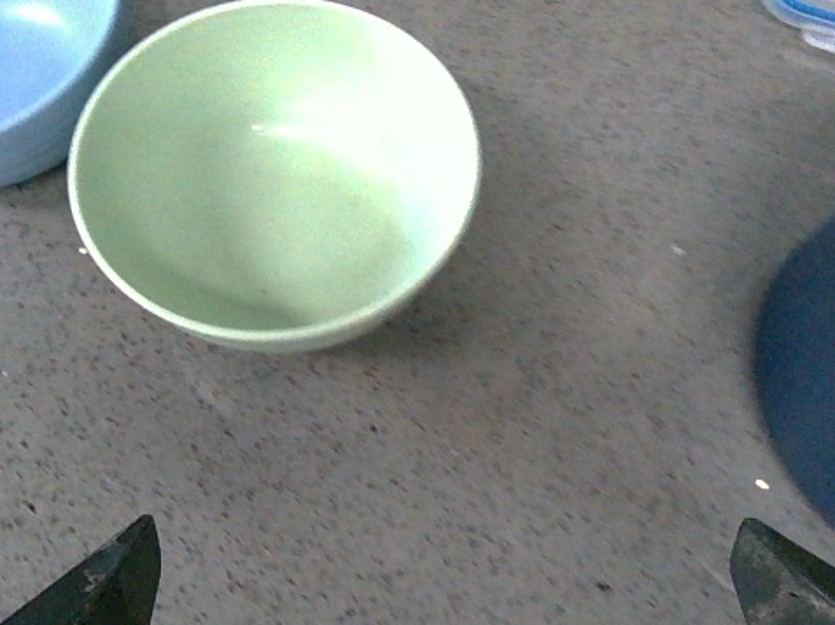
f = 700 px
L/R of the green bowl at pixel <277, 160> w.r.t. gripper: left
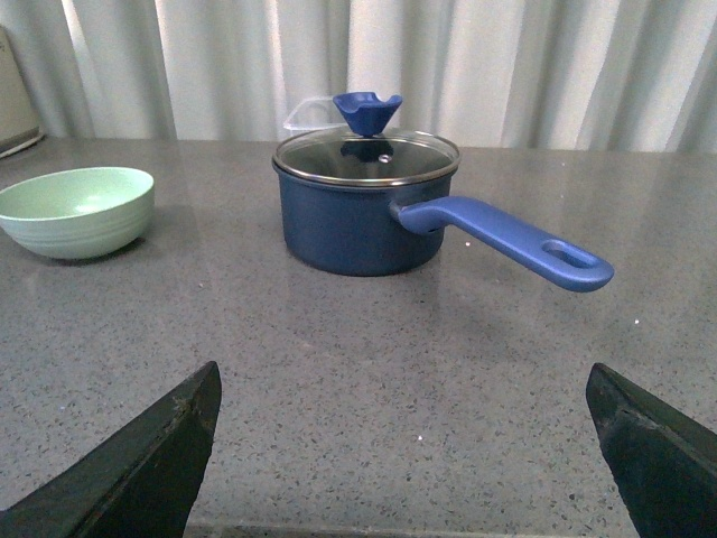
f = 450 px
L/R of the long blue handle at pixel <561, 262> w.r.t. gripper: right
